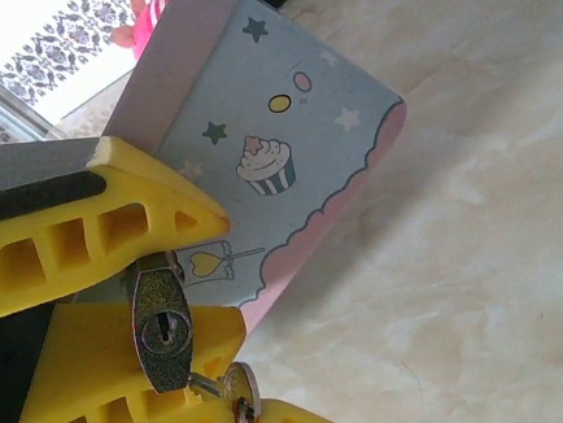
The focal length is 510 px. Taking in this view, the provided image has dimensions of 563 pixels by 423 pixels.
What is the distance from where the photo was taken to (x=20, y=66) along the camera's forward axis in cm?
70.7

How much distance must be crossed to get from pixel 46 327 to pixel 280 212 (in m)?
0.086

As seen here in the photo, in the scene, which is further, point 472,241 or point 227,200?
point 472,241

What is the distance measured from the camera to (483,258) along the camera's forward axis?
197mm

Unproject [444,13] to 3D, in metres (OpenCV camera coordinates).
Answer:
(0.092, -0.112, 0.300)

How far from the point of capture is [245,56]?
0.163 meters

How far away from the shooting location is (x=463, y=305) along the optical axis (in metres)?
0.191

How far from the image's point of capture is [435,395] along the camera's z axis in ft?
0.584

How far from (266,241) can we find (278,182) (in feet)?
0.074

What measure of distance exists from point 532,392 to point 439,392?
1.16 inches

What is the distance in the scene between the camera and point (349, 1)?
379 millimetres

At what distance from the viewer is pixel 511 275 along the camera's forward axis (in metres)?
0.187

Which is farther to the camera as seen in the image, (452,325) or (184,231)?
(452,325)

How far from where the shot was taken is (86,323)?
0.146 meters

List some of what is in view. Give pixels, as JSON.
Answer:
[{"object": "pale blue box", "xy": [274, 114]}, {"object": "key", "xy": [240, 389]}]

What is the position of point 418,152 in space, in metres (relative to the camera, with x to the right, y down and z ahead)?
(0.065, -0.028, 0.250)

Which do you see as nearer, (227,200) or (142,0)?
(227,200)
